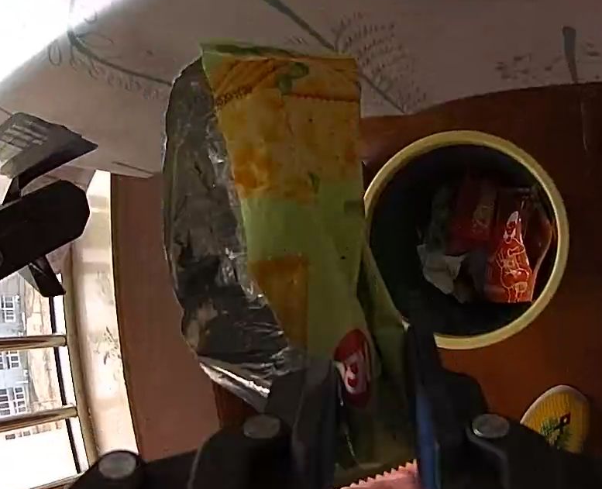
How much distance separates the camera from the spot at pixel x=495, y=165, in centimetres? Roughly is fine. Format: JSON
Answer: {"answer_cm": 55}
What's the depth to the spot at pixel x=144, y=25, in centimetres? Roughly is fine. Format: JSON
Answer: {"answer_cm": 16}
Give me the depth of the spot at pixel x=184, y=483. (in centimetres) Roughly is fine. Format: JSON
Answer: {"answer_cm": 7}
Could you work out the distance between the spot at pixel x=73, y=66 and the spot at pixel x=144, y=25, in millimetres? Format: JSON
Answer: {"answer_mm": 51}
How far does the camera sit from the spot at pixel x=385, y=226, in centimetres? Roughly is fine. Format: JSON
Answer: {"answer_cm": 58}
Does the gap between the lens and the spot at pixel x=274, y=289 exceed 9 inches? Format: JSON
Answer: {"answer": false}
